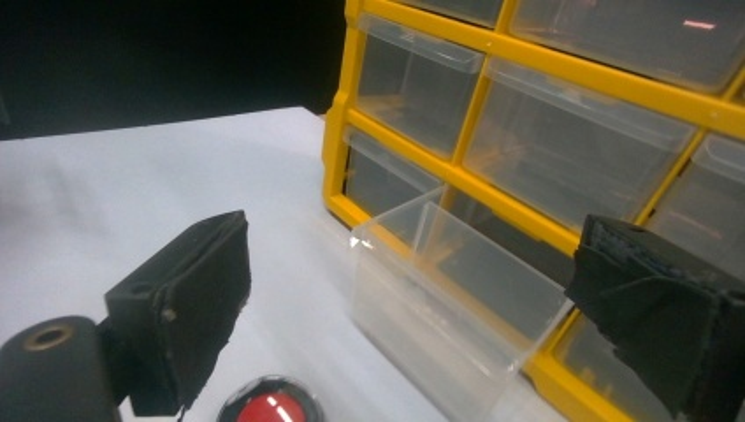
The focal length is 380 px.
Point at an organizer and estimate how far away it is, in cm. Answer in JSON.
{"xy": [661, 111], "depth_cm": 18.7}
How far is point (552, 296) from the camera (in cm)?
23.2
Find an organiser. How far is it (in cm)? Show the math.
Position in the image: (573, 148)
Edge pixels: (477, 123), (657, 185)
Apparent size = √((657 - 477)² + (185 - 123)²) = 190 px
Real size ≈ 11.2 cm
Distance from the camera = focal length · real size / apparent size = 380 · 11.2 / 190 = 22.4 cm
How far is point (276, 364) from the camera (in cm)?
26.4
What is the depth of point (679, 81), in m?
0.185
